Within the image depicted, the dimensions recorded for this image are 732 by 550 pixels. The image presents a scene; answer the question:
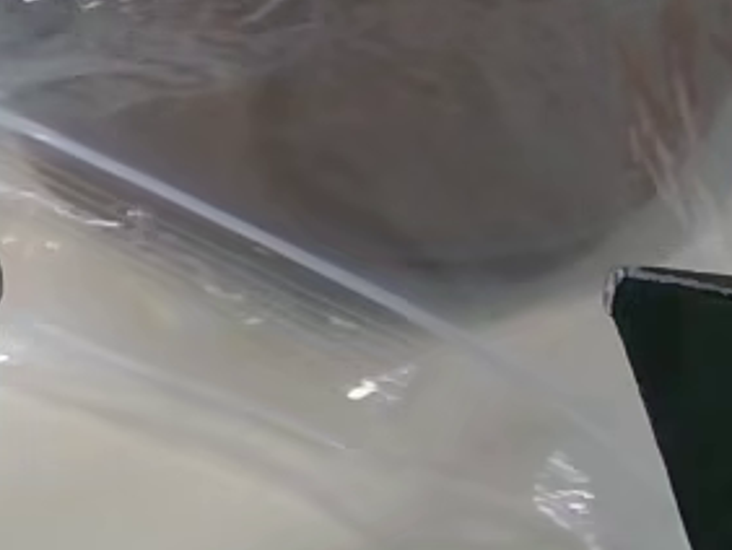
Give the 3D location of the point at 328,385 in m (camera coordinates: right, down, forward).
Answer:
(-0.007, 0.019, 0.180)

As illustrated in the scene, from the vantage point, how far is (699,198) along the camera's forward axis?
196 mm

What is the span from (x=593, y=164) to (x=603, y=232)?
1.4 cm

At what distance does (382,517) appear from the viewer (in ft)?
0.558

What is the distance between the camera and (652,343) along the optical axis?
101 mm

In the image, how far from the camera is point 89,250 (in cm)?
19.4

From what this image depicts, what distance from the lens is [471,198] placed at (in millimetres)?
187

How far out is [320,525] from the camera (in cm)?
17.0

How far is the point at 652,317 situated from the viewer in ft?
0.330

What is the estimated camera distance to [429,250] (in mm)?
183

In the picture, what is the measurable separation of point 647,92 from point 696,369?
0.120m

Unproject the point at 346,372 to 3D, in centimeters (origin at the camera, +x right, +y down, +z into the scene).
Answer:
(-0.4, 1.7, 18.0)

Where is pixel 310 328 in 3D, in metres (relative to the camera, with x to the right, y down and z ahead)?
(-0.010, 0.009, 0.183)

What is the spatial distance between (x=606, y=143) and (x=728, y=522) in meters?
0.117

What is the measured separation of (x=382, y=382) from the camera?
0.179 metres
